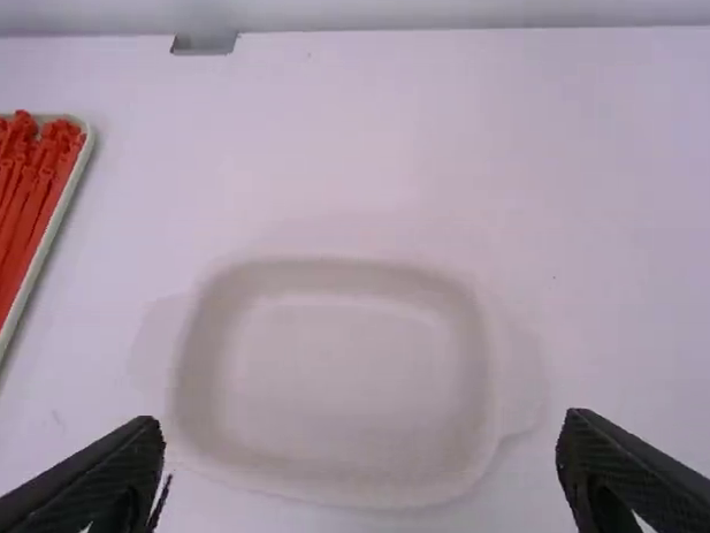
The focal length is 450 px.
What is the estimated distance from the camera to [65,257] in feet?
1.155

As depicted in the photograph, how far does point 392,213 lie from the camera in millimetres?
346

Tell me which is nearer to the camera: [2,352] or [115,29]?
[2,352]

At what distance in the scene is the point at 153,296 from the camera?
0.331 meters

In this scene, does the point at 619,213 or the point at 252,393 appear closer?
the point at 252,393

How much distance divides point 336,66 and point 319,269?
226 mm

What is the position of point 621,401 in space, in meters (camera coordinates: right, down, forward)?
(0.164, 0.083, 0.272)

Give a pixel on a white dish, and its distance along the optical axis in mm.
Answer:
(336,378), 291 mm

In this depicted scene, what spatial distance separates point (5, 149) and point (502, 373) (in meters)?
0.433

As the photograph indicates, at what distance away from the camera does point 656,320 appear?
0.293 meters

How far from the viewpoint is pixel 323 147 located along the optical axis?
0.381 m

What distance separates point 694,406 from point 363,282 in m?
0.216

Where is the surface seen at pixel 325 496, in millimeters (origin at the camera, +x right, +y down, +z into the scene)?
(-16, 119, 231)

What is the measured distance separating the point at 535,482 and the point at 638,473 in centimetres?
21.9

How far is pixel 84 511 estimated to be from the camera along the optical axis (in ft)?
0.227

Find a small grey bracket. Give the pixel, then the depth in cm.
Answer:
(205, 44), 45.4 cm

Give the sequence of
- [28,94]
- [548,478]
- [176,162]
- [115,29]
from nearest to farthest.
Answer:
[548,478] < [176,162] < [28,94] < [115,29]

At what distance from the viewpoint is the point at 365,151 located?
37.5 centimetres

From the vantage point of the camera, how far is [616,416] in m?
0.269
